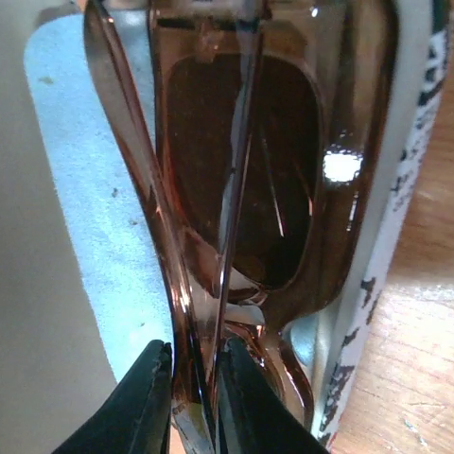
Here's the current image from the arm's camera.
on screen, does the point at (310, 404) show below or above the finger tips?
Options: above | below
below
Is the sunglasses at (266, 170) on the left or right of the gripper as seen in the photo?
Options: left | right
right
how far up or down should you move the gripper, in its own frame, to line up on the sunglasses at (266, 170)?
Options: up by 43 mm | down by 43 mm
up by 43 mm
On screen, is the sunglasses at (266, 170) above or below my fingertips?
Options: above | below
above
